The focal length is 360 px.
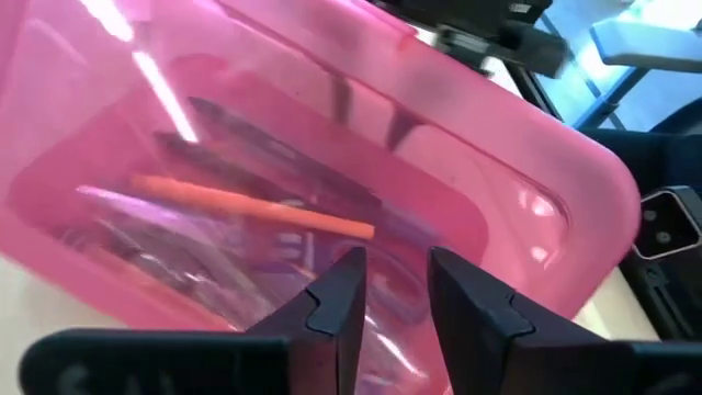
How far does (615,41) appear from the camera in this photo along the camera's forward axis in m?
0.578

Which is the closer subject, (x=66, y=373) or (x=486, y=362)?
(x=66, y=373)

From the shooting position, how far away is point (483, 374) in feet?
0.226

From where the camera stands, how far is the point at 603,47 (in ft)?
1.901

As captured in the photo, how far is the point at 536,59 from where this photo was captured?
0.643 ft

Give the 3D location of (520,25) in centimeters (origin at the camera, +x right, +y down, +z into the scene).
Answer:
(8.9, -9.4, 18.9)

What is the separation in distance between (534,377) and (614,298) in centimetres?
27.8

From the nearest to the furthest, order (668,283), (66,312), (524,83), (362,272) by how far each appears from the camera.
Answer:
(362,272)
(66,312)
(668,283)
(524,83)

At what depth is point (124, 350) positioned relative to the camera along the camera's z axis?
0.116ft

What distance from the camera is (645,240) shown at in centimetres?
26.6

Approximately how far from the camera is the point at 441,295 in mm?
92

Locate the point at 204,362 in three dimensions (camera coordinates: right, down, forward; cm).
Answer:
(-1.5, 1.6, 3.5)

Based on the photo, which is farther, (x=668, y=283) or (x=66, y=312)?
(x=668, y=283)

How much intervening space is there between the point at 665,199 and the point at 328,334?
1.002ft

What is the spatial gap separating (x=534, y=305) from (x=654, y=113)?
2.386m

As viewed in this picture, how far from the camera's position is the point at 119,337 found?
3.6 cm

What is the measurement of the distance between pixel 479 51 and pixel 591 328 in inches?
8.08
